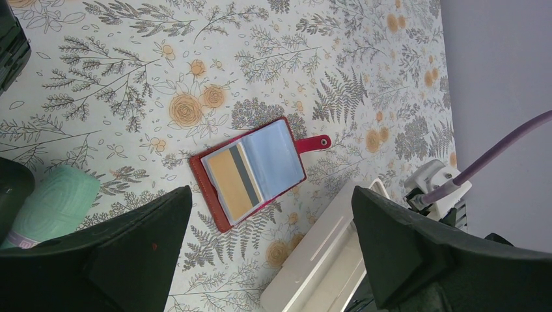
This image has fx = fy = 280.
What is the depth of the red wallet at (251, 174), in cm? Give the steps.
Actual size ≈ 19.9 cm
Endpoints: (203, 196), (330, 139)
Size in pixels = sqrt((330 - 203)^2 + (196 - 139)^2) = 139 px
Distance = focal length * actual size / size in pixels = 280 * 19.9 / 139 = 40.1 cm
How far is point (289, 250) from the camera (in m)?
0.423
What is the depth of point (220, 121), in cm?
35.9
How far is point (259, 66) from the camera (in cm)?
39.5
